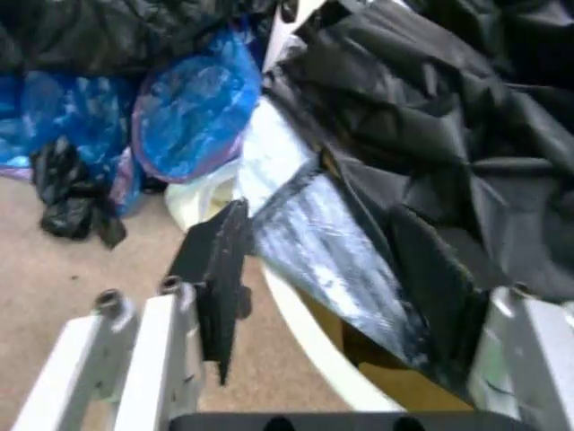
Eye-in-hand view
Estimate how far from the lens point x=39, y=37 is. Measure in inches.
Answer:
The depth is 17.7 inches.
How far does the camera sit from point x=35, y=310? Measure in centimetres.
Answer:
Roughly 38.5 centimetres from the viewpoint.
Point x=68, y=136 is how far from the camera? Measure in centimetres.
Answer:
Approximately 50.8 centimetres.
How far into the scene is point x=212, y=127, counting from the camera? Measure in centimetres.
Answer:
It's about 56.3 centimetres away.
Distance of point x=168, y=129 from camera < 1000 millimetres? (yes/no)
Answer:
Yes.
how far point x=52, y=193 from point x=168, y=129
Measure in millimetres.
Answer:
Somewhere around 202 millimetres.
